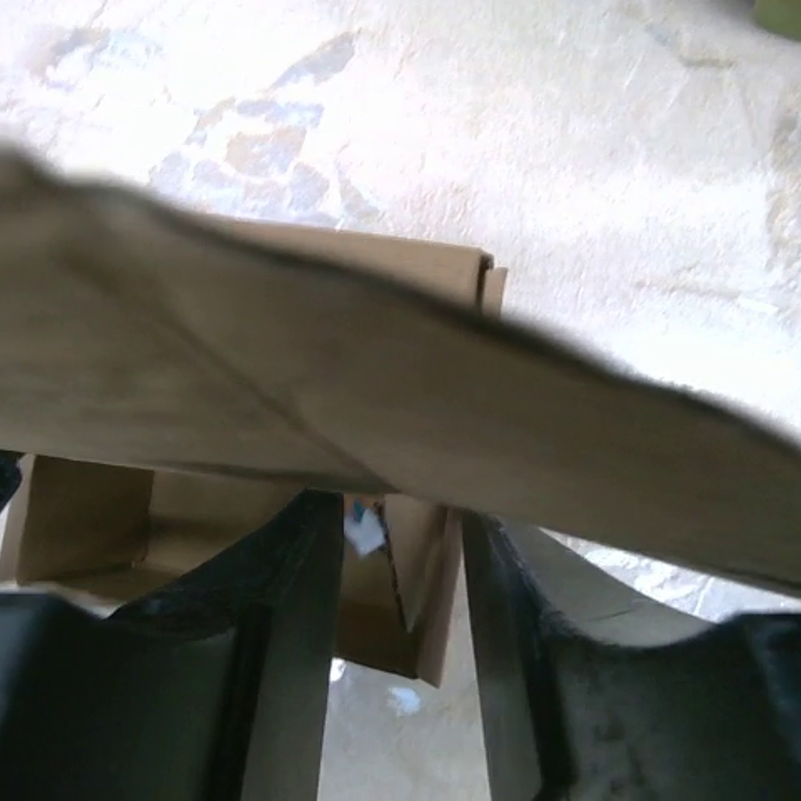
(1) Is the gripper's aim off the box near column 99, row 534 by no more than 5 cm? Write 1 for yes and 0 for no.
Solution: 0
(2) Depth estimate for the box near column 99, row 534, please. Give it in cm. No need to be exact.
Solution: Estimated at 19 cm.
